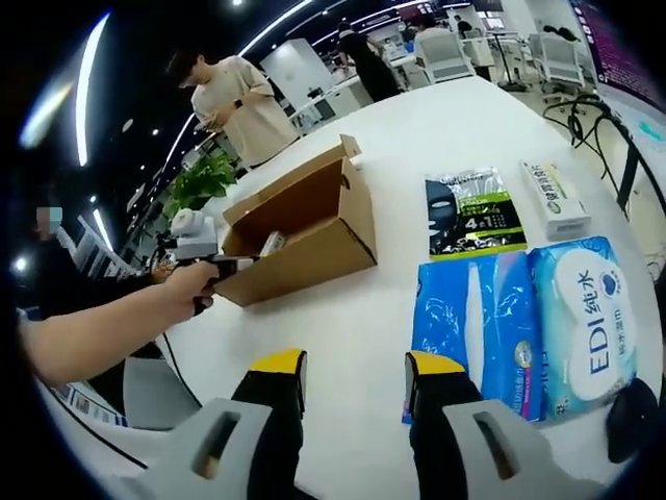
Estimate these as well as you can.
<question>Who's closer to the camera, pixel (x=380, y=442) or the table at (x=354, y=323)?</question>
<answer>Pixel (x=380, y=442).</answer>
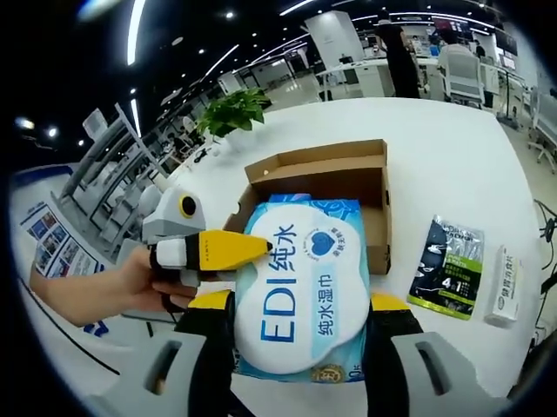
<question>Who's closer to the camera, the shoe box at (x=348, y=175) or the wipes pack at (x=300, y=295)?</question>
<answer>The wipes pack.</answer>
